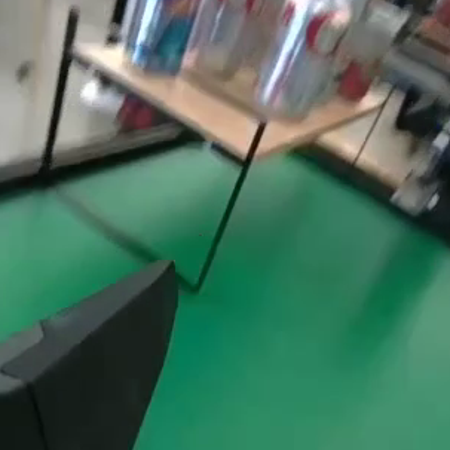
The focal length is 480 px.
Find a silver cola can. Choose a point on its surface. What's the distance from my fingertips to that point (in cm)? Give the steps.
Where the fingertips would meet: at (342, 283), depth ≈ 11.0 cm
Silver cola can: at (296, 76), depth ≈ 45.1 cm
Forward = object depth - fingertip depth = 45.1 - 11.0 = 34.1 cm
Right of the fingertips ≈ -1.2 cm
Down from the fingertips ≈ -13.4 cm
Straight-line distance = sqrt(forward^2 + right^2 + down^2) = sqrt(34.1^2 + (-1.2)^2 + (-13.4)^2) = 36.7 cm
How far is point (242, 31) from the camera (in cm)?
48.6
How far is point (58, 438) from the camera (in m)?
0.062
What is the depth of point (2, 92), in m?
2.242
